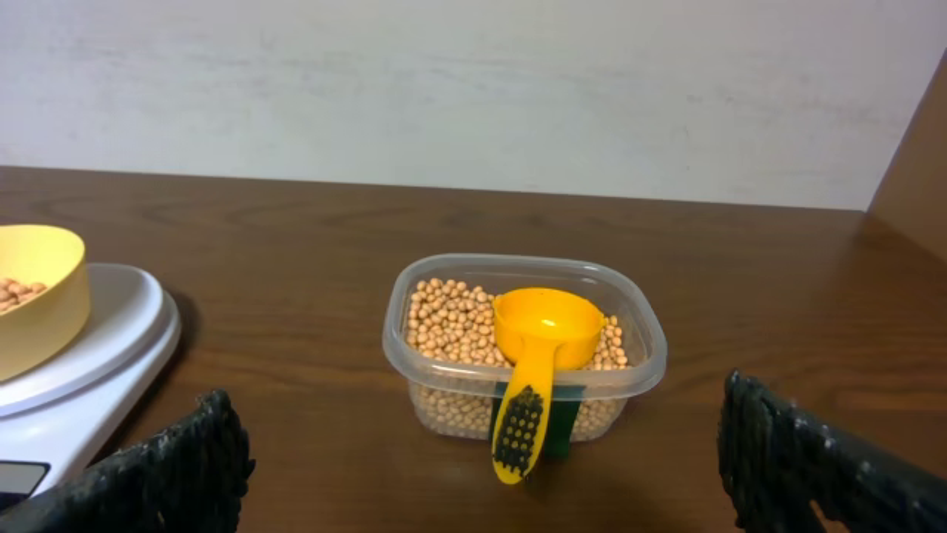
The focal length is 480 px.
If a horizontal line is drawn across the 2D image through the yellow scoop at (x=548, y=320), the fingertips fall below it.
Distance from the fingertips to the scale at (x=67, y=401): 29 cm.
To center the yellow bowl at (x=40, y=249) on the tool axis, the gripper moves 28 cm left and 5 cm down.
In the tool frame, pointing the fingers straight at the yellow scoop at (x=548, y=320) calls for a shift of 5 cm right and 9 cm down.
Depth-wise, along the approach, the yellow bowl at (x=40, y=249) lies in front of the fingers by 21 cm.
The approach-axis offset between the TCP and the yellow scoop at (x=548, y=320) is 19 cm.
